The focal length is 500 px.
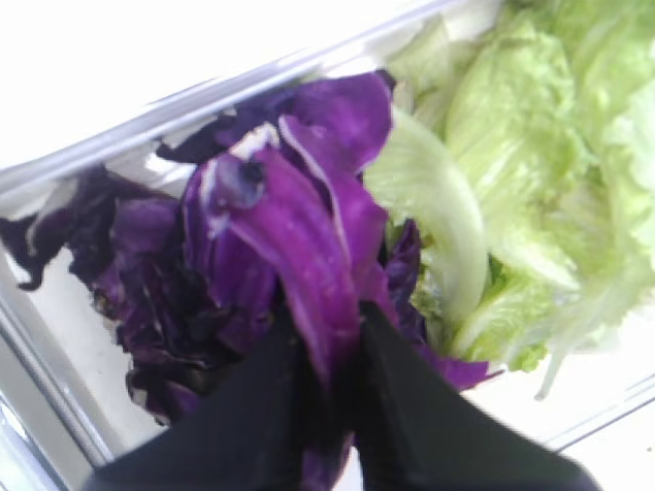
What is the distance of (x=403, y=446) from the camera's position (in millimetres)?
63

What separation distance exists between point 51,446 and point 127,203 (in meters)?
0.100

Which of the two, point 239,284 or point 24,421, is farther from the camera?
point 24,421

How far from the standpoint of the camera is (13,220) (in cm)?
12.4

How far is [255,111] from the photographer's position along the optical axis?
5.50 inches

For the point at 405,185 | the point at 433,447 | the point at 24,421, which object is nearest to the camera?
the point at 433,447

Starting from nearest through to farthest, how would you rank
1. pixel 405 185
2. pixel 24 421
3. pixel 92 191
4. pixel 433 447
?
pixel 433 447, pixel 92 191, pixel 405 185, pixel 24 421

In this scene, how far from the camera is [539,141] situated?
0.133 m

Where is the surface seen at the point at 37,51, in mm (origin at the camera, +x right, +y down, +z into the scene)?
(-82, -55, 143)

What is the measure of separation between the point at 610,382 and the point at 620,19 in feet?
0.522

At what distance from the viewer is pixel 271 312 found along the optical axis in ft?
0.457

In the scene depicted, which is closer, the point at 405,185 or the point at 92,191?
the point at 92,191

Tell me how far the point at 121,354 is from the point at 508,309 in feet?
0.418

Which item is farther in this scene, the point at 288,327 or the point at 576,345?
the point at 576,345

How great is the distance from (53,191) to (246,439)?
9.8 cm

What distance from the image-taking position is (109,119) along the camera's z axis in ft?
0.494

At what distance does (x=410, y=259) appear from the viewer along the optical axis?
15.3 cm

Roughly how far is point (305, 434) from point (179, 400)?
2.78 inches

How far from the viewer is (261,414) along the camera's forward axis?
0.072 metres

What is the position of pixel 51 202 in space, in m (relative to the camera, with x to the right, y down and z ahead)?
(-0.069, -0.011, 0.127)

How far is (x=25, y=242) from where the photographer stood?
124 mm

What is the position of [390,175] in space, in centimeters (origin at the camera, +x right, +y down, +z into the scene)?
(1.8, -2.0, 14.6)

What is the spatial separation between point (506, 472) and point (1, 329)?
162 mm
